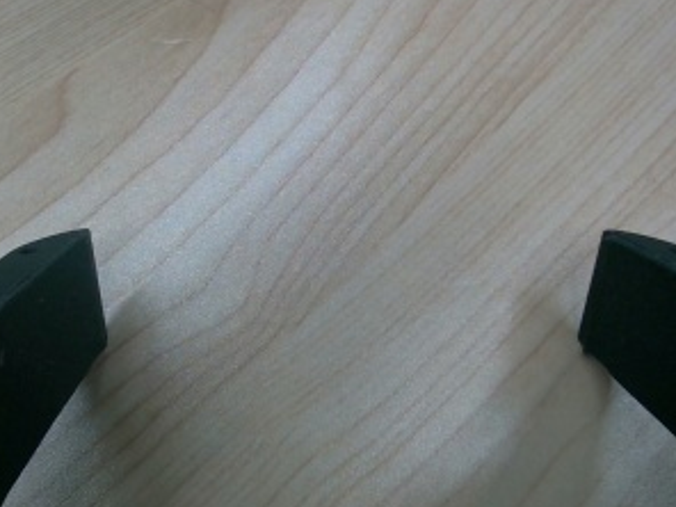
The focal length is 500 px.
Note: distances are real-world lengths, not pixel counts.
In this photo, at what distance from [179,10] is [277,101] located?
4.2cm

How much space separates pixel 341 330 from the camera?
0.332 ft

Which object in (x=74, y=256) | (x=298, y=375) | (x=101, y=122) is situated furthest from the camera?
(x=101, y=122)

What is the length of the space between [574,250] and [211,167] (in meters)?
0.084

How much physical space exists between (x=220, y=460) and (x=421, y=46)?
11.2 cm

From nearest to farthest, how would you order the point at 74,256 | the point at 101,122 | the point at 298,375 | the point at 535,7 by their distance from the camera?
1. the point at 74,256
2. the point at 298,375
3. the point at 101,122
4. the point at 535,7

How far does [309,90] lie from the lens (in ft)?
0.411

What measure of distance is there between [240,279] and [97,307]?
0.101ft

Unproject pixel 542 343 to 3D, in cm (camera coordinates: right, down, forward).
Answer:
(4.1, 1.8, 10.3)

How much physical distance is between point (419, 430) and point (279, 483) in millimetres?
28

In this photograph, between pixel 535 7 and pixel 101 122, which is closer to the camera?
pixel 101 122

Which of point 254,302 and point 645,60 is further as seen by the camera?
point 645,60

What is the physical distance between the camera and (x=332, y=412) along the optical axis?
9.5 centimetres

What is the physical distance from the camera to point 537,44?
5.38 inches

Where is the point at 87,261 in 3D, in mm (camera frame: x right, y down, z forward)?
(-41, 1, 78)

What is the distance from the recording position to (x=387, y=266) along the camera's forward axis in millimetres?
108

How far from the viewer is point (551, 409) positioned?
98 mm

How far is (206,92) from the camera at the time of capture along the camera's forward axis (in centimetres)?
12.3

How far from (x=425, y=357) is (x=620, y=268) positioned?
0.038 metres

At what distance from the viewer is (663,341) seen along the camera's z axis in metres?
0.077

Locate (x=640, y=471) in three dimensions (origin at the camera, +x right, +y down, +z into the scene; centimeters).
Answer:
(5.5, 4.0, 9.5)

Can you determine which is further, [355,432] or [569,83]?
[569,83]

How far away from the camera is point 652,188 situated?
120mm
